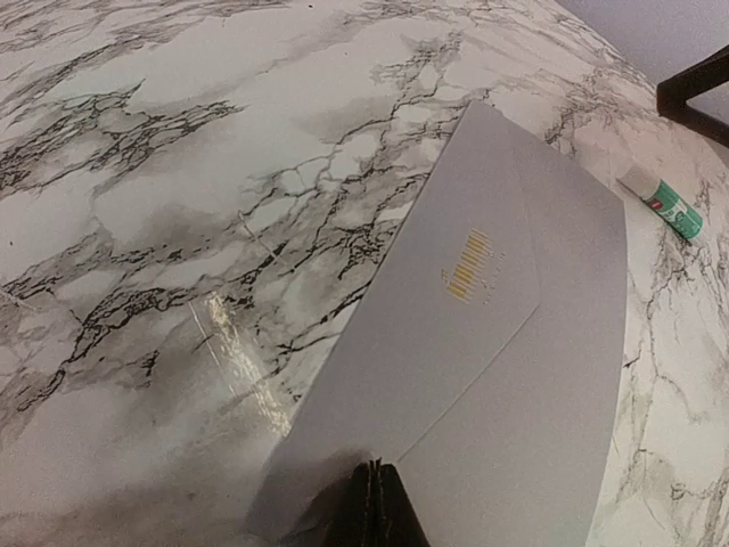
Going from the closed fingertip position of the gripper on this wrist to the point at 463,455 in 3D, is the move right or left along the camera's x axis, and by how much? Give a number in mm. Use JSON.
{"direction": "right", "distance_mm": 27}

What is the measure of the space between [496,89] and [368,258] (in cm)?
16.2

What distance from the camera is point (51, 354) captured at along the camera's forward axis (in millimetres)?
87

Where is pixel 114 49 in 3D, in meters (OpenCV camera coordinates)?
(-0.143, -0.128, 0.154)

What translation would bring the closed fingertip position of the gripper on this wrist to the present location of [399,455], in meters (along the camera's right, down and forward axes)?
(0.007, -0.003, 0.010)

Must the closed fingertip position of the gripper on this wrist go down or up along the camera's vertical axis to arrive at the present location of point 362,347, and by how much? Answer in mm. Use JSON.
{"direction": "up", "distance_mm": 33}

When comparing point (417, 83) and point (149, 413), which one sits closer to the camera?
point (149, 413)

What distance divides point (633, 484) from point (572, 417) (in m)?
0.046

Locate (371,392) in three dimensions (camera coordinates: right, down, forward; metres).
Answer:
(0.000, 0.033, 0.110)

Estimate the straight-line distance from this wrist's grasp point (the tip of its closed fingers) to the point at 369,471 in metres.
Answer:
0.003

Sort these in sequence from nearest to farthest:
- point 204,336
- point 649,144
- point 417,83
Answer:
1. point 204,336
2. point 417,83
3. point 649,144

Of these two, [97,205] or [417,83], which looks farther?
[417,83]

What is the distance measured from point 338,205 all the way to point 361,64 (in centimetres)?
10.5

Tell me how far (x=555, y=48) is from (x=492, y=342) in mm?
335

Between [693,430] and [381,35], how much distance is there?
0.945ft

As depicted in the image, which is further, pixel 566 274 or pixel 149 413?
pixel 566 274

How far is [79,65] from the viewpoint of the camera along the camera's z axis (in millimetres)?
143

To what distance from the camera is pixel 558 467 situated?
0.112 meters

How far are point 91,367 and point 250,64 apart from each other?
6.19 inches

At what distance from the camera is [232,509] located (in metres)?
0.085

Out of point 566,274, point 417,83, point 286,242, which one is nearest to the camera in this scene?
point 286,242

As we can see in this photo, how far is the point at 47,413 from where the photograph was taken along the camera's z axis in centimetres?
8.0

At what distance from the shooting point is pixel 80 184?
0.115m

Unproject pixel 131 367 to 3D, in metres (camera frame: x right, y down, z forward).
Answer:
(-0.069, 0.025, 0.094)

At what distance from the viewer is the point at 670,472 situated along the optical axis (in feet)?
0.398

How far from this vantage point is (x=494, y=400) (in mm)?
118

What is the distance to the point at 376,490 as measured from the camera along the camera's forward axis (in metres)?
0.084
